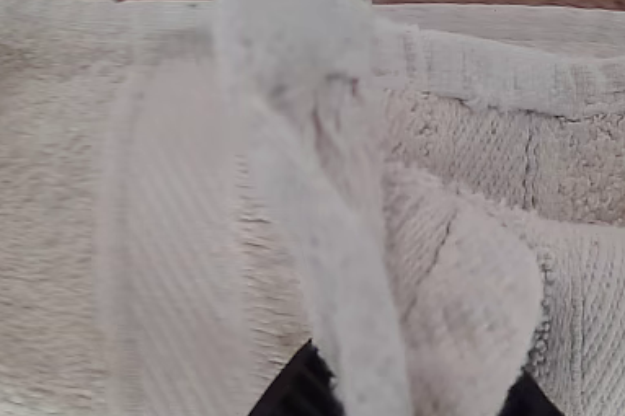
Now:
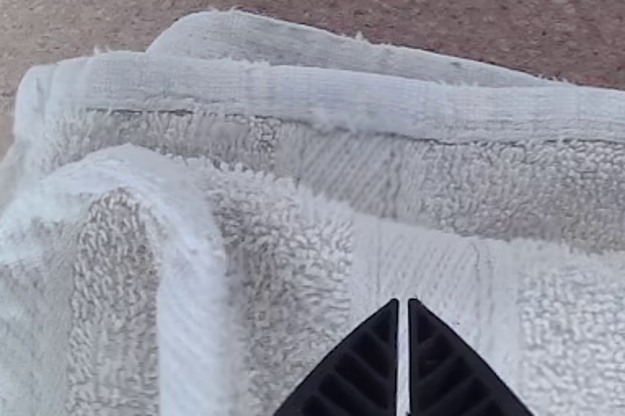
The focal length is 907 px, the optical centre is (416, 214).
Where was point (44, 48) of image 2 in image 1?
out of view
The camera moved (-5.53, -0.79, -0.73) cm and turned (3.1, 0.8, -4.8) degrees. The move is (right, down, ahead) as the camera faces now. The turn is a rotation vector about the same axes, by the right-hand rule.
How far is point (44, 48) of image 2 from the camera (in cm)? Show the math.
In image 1: out of view, so can't triangulate
Depth ≈ 18.7 cm
